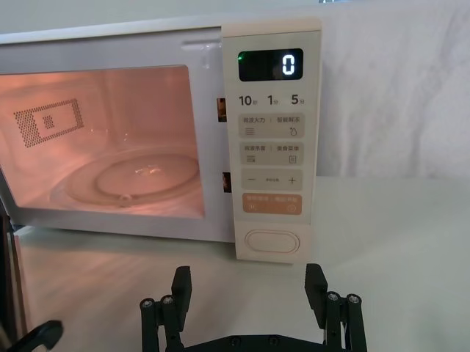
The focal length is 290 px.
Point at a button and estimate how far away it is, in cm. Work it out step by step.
Pixel: (272, 240)
Opposite edges: (244, 239), (299, 242)
Span in the image = √((299 - 244)² + (242 - 239)²) = 55 px
Actual span ≈ 5.7 cm
Distance = focal length × actual span / span in the image = 290 × 5.7 / 55 = 30.1 cm
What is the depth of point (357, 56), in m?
0.523
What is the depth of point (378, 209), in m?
0.433
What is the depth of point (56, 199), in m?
0.403
